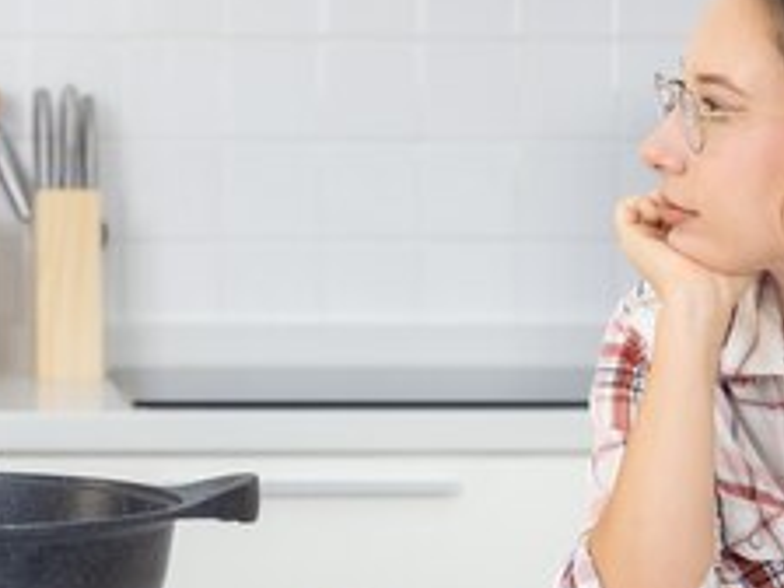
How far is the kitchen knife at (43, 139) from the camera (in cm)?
409.0
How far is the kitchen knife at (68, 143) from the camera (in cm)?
408.2
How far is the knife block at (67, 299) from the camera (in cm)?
397.7
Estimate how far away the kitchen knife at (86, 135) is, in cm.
405.9
